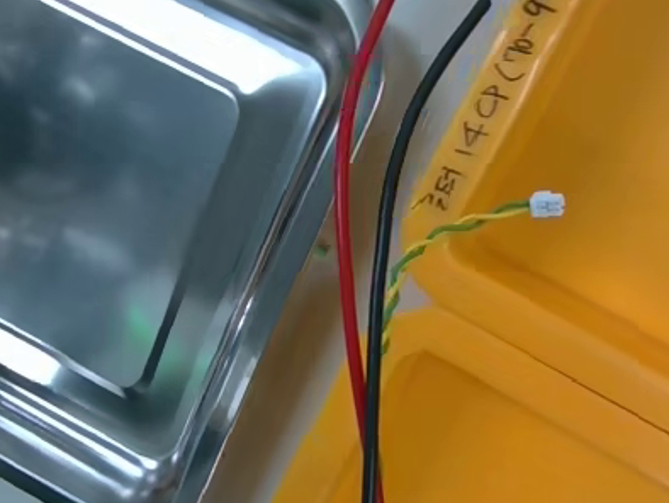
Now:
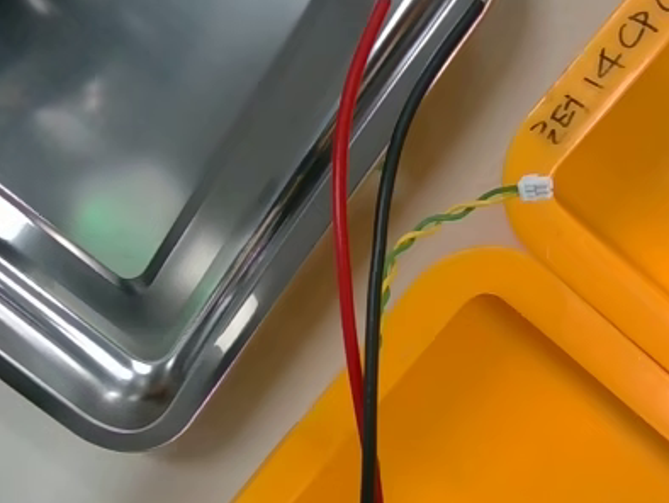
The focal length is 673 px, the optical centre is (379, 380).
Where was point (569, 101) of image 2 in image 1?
[447, 171]
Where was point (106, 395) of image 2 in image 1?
[122, 494]
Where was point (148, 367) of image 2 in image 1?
[156, 463]
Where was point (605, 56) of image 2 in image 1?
[468, 128]
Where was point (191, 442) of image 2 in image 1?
out of view
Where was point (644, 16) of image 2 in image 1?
[494, 89]
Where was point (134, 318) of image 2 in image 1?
[140, 421]
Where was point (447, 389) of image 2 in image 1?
[426, 439]
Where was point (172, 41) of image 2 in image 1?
[132, 178]
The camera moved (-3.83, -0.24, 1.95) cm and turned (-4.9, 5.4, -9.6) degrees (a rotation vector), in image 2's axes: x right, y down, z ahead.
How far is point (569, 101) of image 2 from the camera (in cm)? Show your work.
In image 1: (447, 171)
Lens distortion: small
Corrected for the turn = (447, 171) rotated by (4.9, -5.4, 9.6) degrees = (424, 118)
Disparity in x = 424 - 569 = -145 px
Pixels from centre = 424 - 379 = 45 px
Depth = (focal length × move right - pixels from centre × move ahead) / disparity = (673 × (-3.83) - 45 × 1.95) / (-145) = (-2577.59 - 87.75) / (-145) = -2665.34 / (-145) = 18.4 cm
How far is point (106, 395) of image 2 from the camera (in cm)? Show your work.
In image 1: (122, 494)
Lens distortion: small
Corrected for the turn = (122, 494) rotated by (4.9, -5.4, 9.6) degrees = (38, 388)
Disparity in x = 38 - 106 = -68 px
Pixels from centre = 38 - 379 = -341 px
Depth = (focal length × move right - pixels from centre × move ahead) / disparity = (673 × (-3.83) - (-341) × 1.95) / (-68) = (-2577.59 - (-664.95)) / (-68) = -1912.64 / (-68) = 28.1 cm
